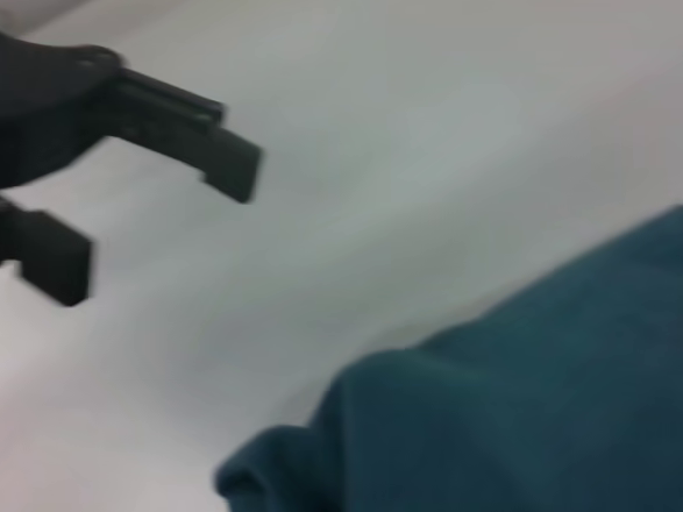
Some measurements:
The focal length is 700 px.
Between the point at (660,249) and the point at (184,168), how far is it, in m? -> 0.279
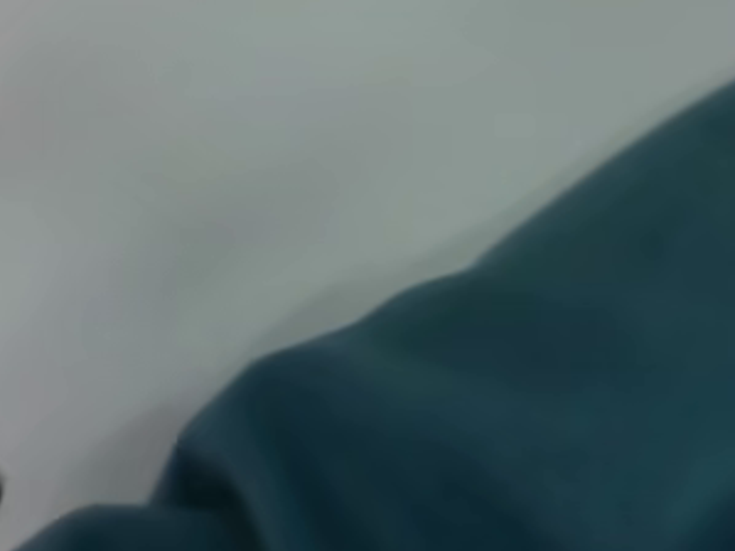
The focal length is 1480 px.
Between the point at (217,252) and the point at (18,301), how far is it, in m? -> 0.047
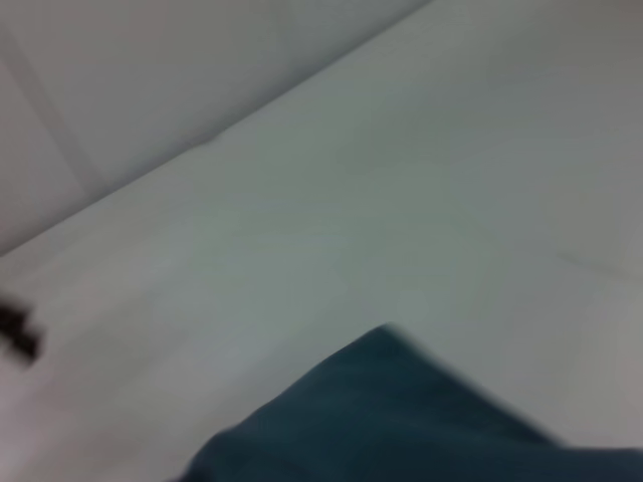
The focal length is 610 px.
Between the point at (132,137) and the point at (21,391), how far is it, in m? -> 0.416
